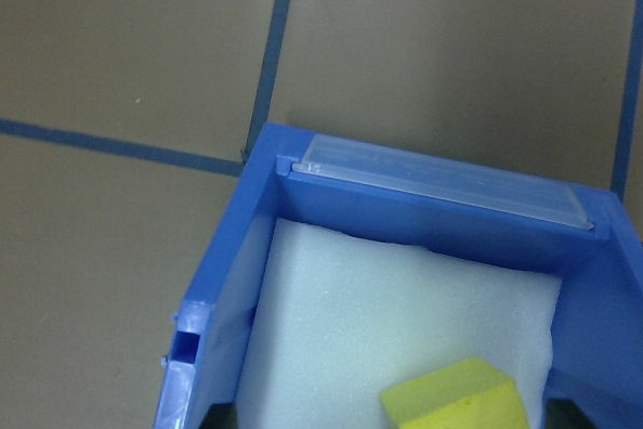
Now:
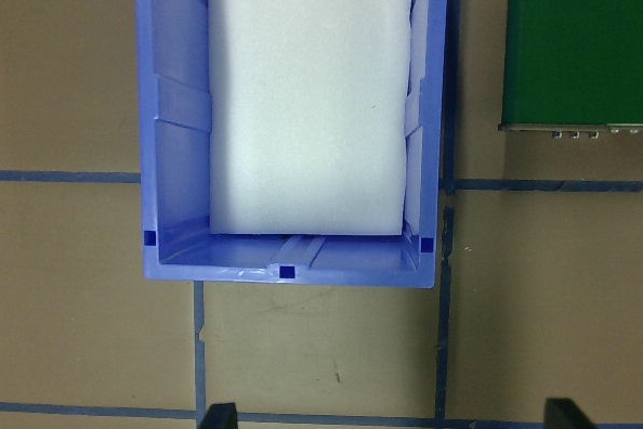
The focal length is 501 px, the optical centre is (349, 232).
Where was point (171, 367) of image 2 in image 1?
out of view
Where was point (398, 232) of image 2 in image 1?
out of view
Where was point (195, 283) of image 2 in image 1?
out of view
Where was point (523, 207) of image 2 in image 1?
out of view
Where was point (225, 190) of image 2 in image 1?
out of view
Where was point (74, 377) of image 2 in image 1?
out of view
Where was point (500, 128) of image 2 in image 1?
out of view
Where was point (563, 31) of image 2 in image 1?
out of view
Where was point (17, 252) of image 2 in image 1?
out of view
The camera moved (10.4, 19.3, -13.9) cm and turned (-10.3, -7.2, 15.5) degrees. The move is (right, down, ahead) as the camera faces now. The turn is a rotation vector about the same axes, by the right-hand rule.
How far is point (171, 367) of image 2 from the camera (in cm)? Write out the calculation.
Match in image 1: out of view, so can't triangulate
Depth ≈ 50.6 cm
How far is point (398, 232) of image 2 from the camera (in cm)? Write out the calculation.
Match in image 1: out of view, so can't triangulate
Depth ≈ 44.3 cm
